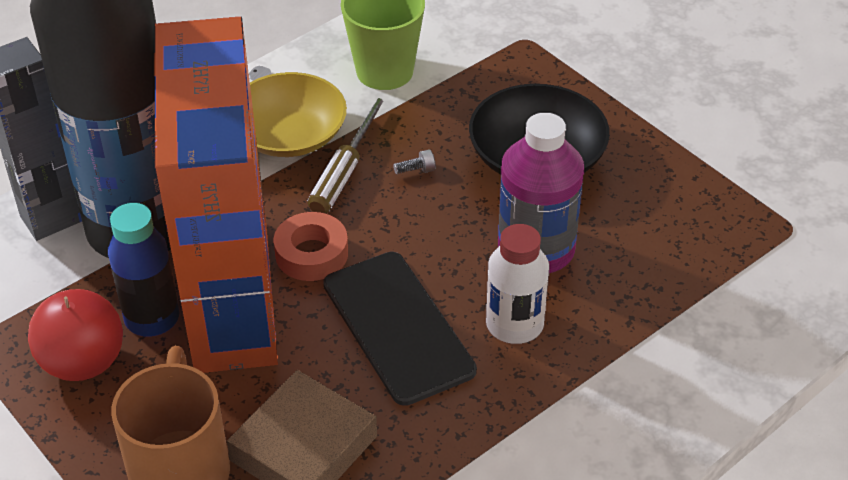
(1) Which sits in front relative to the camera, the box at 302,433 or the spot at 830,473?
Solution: The box at 302,433
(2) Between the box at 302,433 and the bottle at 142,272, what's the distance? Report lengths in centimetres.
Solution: 17.5 cm
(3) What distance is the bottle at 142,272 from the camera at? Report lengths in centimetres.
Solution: 108.1 cm
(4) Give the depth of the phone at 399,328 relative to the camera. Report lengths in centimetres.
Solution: 112.8 cm
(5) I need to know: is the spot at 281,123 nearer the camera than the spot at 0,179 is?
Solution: Yes
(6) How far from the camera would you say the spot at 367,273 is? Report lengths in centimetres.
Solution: 116.9 cm
